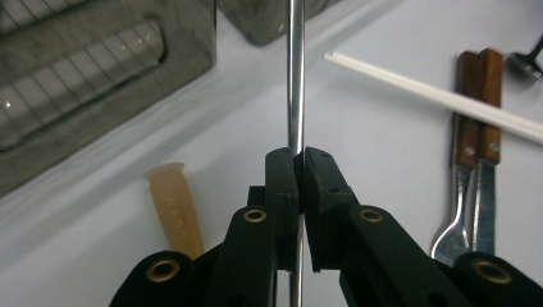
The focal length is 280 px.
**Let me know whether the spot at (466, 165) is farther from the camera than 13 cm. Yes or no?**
yes

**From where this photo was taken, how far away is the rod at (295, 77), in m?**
Roughly 0.099 m.

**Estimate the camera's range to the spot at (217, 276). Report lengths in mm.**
Around 52 mm.

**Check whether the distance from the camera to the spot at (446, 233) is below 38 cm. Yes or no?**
yes

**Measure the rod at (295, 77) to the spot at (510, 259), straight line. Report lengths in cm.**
Somewhere around 18.5 cm.

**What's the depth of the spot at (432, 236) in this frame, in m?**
Estimated at 0.169 m.

